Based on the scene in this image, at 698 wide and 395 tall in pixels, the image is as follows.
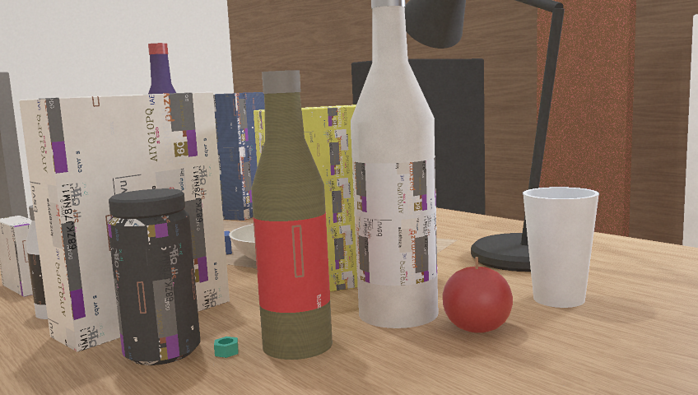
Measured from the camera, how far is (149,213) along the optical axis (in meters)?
0.488

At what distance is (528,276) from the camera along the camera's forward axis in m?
0.702

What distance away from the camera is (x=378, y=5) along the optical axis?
1.786ft

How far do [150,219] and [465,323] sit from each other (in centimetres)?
27.3

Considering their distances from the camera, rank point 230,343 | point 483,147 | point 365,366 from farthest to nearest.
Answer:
point 483,147 > point 230,343 > point 365,366

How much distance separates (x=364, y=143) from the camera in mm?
549

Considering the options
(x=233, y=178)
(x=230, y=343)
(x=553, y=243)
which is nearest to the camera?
(x=230, y=343)

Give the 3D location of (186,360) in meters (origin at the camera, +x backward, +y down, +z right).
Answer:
(-0.517, 0.135, -0.134)

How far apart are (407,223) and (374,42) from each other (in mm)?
162

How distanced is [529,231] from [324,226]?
0.216 m

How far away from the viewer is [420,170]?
54.8cm

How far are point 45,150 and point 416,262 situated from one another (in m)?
0.330

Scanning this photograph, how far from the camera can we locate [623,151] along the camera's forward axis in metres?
2.470

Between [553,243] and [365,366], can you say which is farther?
[553,243]

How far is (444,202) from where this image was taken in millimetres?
2242

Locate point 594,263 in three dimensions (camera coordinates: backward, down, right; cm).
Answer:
(-73.7, 7.8, 28.9)

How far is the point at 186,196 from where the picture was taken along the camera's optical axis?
611 millimetres

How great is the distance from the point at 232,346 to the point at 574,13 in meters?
2.425

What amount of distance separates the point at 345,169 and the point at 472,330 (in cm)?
22.0

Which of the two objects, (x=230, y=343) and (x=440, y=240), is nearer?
(x=230, y=343)

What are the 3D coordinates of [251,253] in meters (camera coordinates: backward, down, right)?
(-0.770, 0.068, -0.120)

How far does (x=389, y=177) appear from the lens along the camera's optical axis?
543mm
